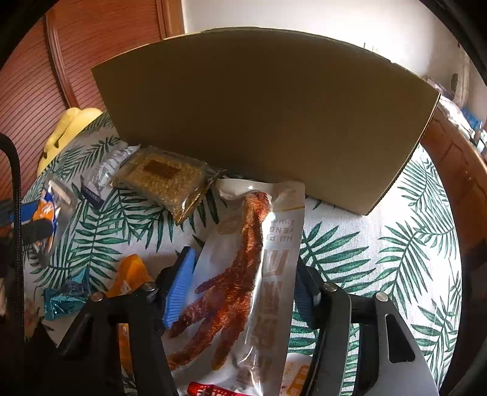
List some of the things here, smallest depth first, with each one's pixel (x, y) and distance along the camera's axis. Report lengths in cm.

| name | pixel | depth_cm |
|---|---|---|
| brown cardboard box | [342, 120] | 8.7 |
| orange snack package | [132, 272] | 11.0 |
| gold snack package | [177, 183] | 14.2 |
| white snack package | [96, 184] | 16.2 |

